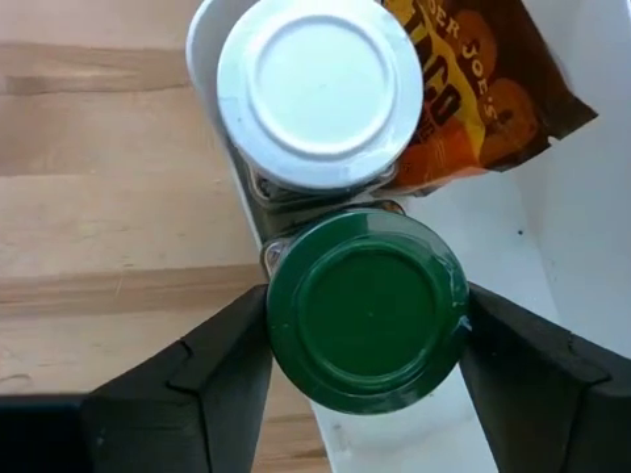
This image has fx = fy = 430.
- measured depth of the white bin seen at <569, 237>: 19.6 cm.
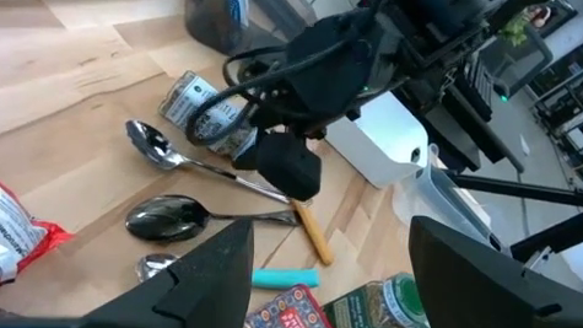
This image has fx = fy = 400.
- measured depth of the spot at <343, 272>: 46.5 cm.
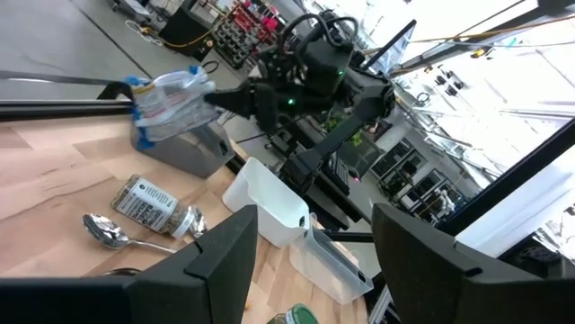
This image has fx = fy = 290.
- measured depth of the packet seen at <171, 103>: 42.9 cm.
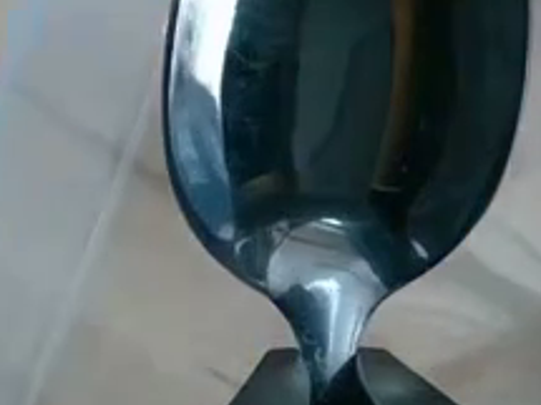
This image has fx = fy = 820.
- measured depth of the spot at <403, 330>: 19.2 cm.
